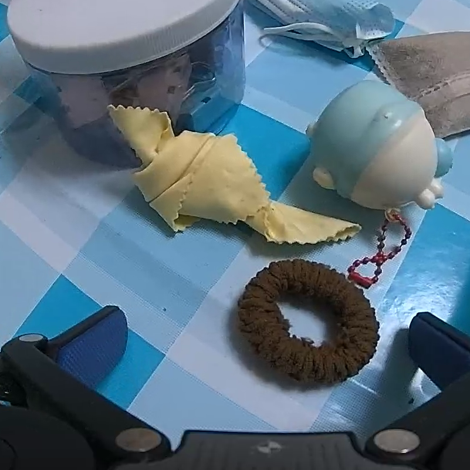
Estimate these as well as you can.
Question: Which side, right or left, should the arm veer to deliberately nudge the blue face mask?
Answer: right

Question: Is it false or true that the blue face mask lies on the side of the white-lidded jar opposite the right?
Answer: false

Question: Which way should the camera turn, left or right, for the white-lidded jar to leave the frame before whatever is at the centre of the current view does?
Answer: right

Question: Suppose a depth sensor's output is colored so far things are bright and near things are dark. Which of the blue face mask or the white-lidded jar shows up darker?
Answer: the white-lidded jar

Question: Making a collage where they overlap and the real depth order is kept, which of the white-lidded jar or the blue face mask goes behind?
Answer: the blue face mask

